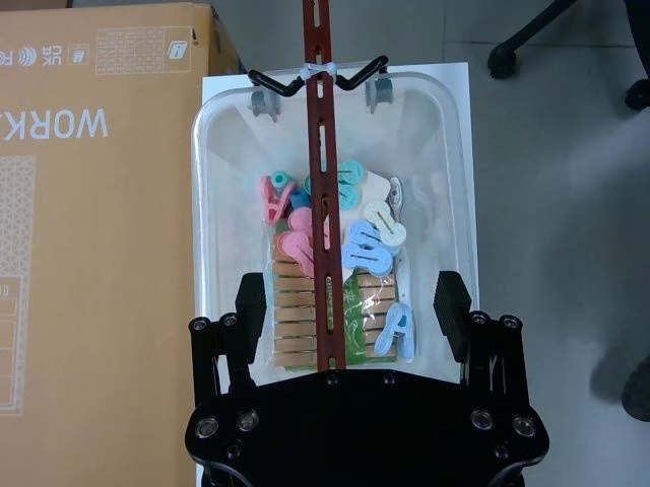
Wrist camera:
From the basket at [200, 232], how far is the point at [595, 260]?
Answer:
1.074 meters
